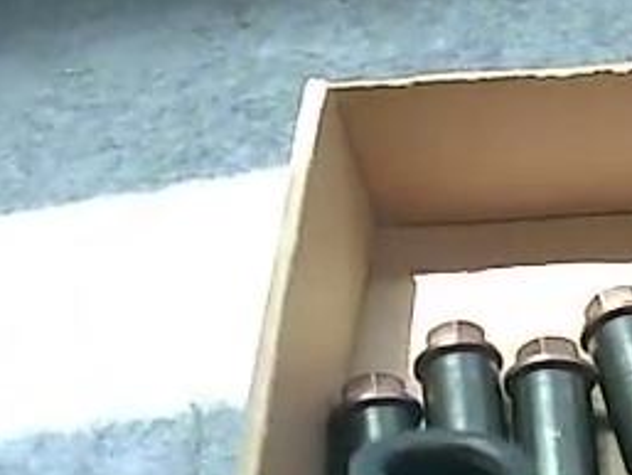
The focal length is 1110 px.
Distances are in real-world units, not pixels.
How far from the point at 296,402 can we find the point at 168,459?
0.06m

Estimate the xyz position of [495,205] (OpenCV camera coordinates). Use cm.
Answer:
(4.7, -0.9, 29.1)

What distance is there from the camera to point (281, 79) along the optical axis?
0.36 meters

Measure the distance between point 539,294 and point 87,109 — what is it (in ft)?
0.53

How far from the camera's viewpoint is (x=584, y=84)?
0.26m

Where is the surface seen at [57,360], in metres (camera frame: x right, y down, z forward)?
(-0.065, 0.032, 0.296)

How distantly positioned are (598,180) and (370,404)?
3.47 inches

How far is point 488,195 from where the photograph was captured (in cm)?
28.8

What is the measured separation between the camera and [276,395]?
0.21 m

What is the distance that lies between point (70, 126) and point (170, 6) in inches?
2.43

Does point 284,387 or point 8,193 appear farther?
point 8,193

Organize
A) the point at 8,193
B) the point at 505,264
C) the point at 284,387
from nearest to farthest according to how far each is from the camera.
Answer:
the point at 284,387 → the point at 505,264 → the point at 8,193

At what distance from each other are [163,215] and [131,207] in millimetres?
10

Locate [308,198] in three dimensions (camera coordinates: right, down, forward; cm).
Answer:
(-0.1, -0.8, 24.4)

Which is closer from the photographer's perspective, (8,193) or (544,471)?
(544,471)

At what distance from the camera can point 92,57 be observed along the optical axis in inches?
15.07

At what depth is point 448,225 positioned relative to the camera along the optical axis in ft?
0.98

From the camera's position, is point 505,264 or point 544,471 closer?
point 544,471

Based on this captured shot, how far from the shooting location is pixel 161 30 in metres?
0.39

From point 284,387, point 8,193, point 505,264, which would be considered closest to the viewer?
point 284,387

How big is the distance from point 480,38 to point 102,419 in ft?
0.55

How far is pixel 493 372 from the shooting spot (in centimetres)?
24.6

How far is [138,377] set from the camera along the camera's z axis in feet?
0.94
